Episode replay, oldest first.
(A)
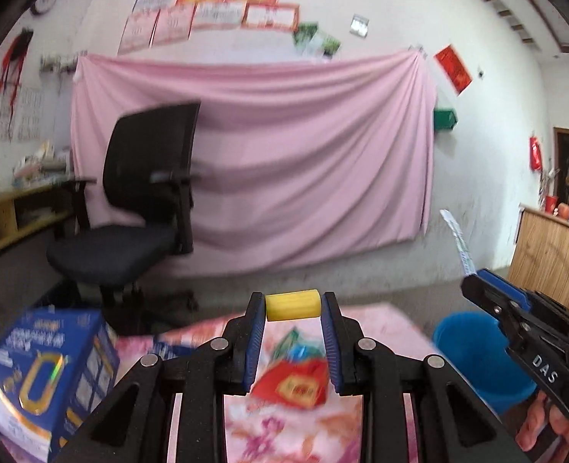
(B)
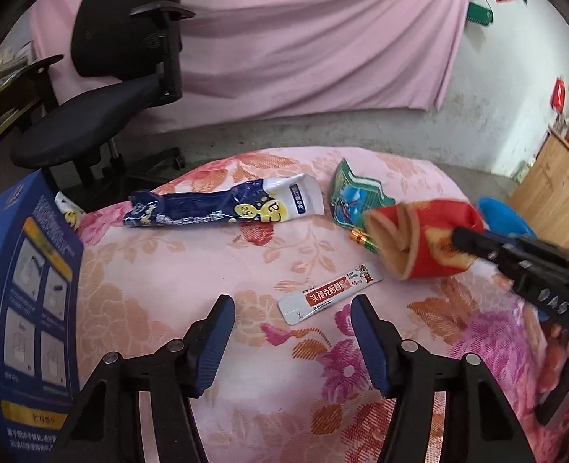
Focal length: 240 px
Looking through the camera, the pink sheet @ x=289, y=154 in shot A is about 37.3 inches away.
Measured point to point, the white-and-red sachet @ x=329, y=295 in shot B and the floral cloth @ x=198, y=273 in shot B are 2.9 inches apart.
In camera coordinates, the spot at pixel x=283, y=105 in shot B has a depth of 32.7 inches.
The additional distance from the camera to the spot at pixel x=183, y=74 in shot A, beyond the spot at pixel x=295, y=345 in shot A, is 19.4 inches.
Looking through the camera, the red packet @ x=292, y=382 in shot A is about 7.4 inches away.
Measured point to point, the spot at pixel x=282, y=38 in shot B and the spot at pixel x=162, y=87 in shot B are 19.2 inches apart.
